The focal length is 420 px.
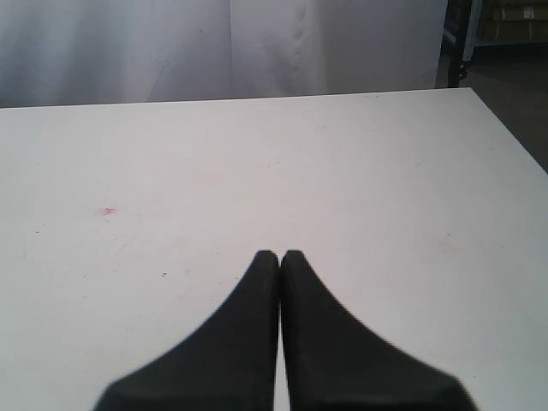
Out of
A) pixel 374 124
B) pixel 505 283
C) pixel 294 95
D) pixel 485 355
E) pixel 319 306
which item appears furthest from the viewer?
pixel 294 95

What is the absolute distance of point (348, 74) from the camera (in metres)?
0.807

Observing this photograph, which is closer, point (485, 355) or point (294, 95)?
point (485, 355)

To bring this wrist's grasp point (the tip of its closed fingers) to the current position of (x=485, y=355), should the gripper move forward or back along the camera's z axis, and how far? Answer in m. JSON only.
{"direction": "forward", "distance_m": 0.171}

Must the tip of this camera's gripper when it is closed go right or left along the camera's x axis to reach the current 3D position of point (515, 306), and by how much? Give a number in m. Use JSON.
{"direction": "right", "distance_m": 0.182}

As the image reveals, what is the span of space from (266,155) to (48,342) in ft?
1.007

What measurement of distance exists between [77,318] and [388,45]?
2.302 ft

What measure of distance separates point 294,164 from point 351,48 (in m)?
0.378

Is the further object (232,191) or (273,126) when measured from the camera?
(273,126)

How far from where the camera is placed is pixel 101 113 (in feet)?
2.167

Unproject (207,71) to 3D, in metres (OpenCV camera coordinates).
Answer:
(-0.119, -0.213, 0.771)

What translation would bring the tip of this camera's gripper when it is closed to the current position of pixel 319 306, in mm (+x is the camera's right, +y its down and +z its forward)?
(8, -10, -36)

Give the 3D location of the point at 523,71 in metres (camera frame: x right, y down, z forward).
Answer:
(1.520, -0.708, 2.585)

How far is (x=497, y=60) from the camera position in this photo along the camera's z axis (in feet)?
9.040

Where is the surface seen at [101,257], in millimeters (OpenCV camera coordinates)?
(-159, 64, 393)

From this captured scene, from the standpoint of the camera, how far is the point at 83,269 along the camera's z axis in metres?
0.381

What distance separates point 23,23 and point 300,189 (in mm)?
635

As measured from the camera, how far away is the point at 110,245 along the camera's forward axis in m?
0.406

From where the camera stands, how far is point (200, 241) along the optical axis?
0.403 metres

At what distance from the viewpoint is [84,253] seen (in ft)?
1.303

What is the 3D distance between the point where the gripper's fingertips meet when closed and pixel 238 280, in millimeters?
246

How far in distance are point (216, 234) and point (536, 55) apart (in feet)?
10.197

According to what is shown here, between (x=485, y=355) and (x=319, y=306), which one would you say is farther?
(x=485, y=355)

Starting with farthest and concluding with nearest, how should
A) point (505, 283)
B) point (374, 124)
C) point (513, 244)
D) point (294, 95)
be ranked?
1. point (294, 95)
2. point (374, 124)
3. point (513, 244)
4. point (505, 283)

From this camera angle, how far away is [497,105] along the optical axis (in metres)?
2.222

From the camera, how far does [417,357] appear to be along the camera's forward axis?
29.3cm

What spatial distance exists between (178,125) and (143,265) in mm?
283
